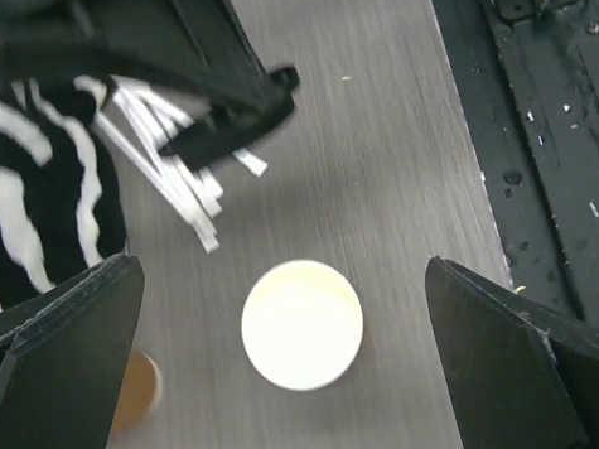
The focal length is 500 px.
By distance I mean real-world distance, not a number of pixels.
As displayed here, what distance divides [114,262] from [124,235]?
406 mm

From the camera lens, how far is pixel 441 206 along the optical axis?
1.393ft

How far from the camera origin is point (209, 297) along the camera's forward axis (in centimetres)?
47.7

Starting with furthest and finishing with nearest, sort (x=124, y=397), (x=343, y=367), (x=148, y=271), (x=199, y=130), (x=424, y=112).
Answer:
(x=148, y=271)
(x=424, y=112)
(x=124, y=397)
(x=343, y=367)
(x=199, y=130)

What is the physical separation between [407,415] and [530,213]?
19.0 cm

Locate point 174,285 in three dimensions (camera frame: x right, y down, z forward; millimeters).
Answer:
(-124, 61, 493)

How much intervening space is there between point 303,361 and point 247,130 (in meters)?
0.17

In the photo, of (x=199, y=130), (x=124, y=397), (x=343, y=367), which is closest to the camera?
(x=199, y=130)

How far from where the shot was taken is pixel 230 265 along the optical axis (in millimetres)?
478

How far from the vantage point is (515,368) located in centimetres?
9.5

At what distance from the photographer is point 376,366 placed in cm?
41.1

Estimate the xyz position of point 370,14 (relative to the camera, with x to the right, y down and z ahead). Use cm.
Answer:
(7.1, -21.2, 49.4)

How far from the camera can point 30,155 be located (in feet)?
1.56

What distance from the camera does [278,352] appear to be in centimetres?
34.7

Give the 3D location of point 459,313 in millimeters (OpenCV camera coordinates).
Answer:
(40, 22, 125)

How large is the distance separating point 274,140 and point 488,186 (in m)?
0.21

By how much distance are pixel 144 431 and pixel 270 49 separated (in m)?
0.40

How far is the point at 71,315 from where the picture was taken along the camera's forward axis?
0.10 metres

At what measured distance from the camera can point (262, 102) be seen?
0.760 feet

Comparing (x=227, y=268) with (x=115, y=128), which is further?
(x=115, y=128)

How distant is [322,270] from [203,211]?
0.629 ft

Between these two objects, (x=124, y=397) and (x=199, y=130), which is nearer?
(x=199, y=130)

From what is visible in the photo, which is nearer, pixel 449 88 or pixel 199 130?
pixel 199 130
